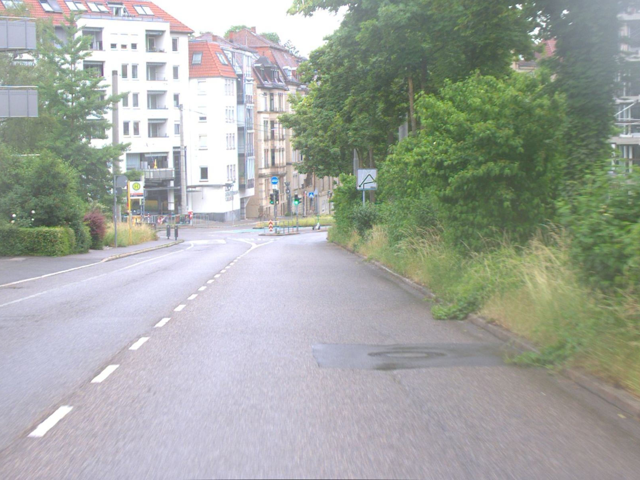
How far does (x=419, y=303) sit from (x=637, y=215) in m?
9.61

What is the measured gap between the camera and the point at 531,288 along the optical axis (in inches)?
683

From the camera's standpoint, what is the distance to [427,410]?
10.7 m

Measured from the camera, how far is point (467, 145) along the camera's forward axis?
73.7ft

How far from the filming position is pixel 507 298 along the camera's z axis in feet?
59.6

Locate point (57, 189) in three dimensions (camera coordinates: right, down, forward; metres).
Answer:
(-10.00, -1.90, 51.94)

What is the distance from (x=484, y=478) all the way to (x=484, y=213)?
15437 millimetres

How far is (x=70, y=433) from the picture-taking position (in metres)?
9.32

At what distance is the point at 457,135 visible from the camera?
2339 cm

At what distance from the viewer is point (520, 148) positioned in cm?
2211

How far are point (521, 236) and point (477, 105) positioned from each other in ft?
9.15

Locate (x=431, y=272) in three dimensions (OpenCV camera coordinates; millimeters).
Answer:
(2270, 658, 27951)

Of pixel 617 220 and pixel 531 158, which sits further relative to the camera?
pixel 531 158

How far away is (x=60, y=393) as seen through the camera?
11.5 m

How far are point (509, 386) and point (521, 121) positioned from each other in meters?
11.3

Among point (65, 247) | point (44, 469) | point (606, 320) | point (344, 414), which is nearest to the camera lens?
point (44, 469)

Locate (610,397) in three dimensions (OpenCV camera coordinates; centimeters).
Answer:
(237, 128, 1121)

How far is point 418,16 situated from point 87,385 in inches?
566

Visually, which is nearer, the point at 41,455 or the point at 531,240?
the point at 41,455

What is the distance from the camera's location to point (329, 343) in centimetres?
1586

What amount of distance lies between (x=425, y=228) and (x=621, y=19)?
1455 centimetres

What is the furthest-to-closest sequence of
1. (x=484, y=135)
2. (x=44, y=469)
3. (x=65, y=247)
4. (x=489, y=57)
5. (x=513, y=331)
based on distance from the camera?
1. (x=65, y=247)
2. (x=489, y=57)
3. (x=484, y=135)
4. (x=513, y=331)
5. (x=44, y=469)

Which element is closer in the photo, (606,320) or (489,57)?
(606,320)
